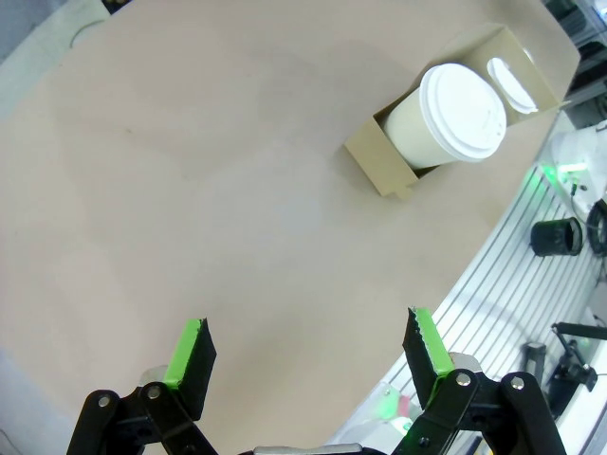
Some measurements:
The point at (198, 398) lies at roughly 4.2 in from the camera.
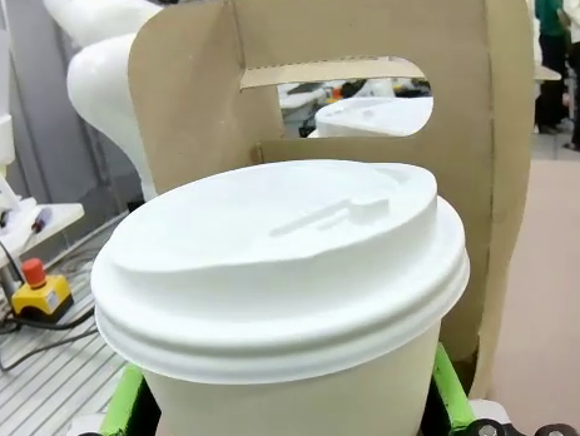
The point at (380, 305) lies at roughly 2.9 in from the camera.
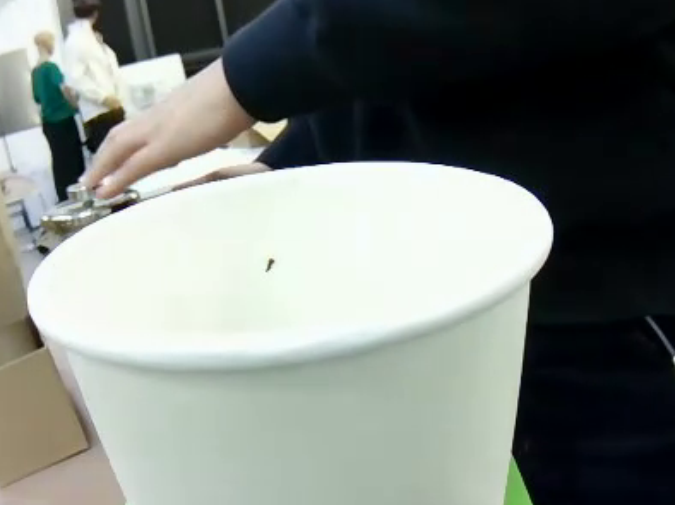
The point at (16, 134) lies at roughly 216.3 in from the camera.
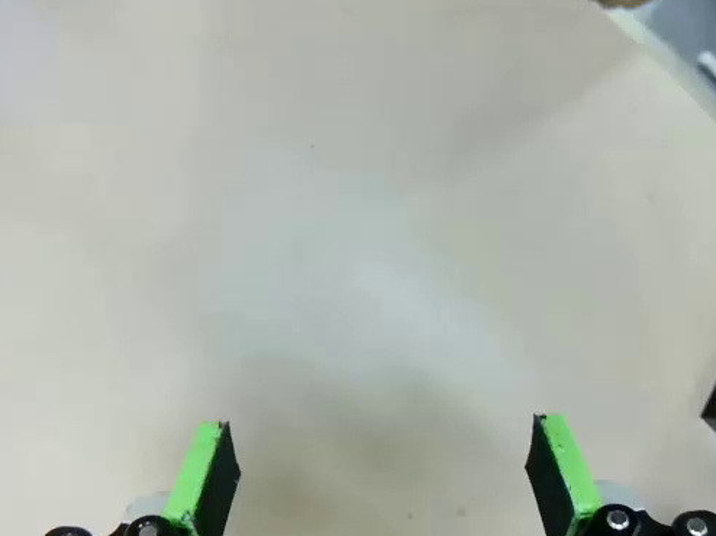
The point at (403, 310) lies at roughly 10.0 in from the camera.
